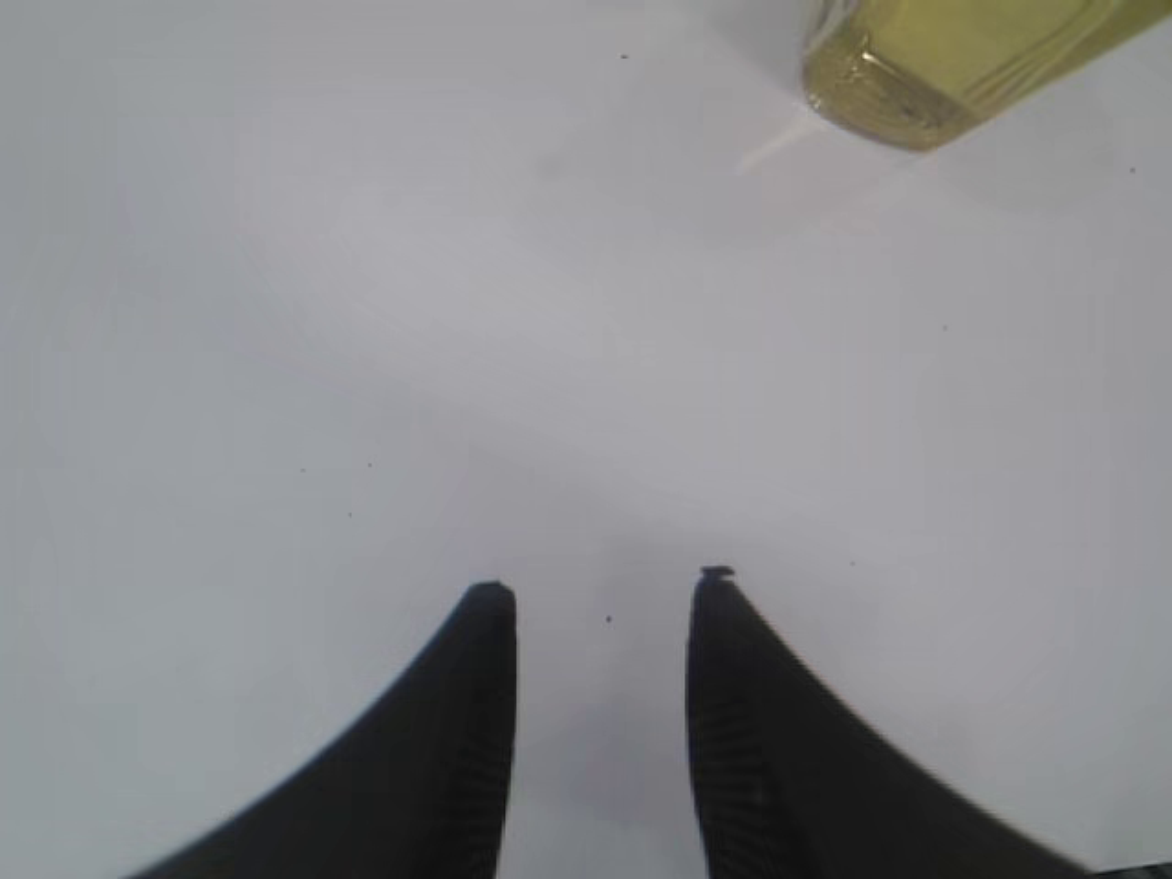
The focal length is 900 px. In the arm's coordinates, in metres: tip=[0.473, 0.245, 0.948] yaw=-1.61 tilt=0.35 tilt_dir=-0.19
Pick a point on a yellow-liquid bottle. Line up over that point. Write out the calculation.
Yellow-liquid bottle: at (905, 72)
Where the gripper would land: (565, 490)
Offset right in the picture: about 0.098 m
Offset up in the picture: about 0.129 m
Picture right, in the arm's axes = (cos(yaw), sin(yaw)) = (cos(-1.61), sin(-1.61)) = (-0.039, -0.999)
Picture up, in the arm's axes = (-sin(yaw), cos(yaw)) = (0.999, -0.039)
Move = offset right * picture right + offset up * picture up = 0.098 * (-0.039, -0.999) + 0.129 * (0.999, -0.039) = (0.125, -0.103) m
Goal = tip + move = (0.473, 0.245) + (0.125, -0.103) = (0.598, 0.142) m
Length of the move = sqrt(0.125^2 + (-0.103)^2) = 0.162 m
Already lined up (within 0.02 m)? 0.162 >= 0.02, so no
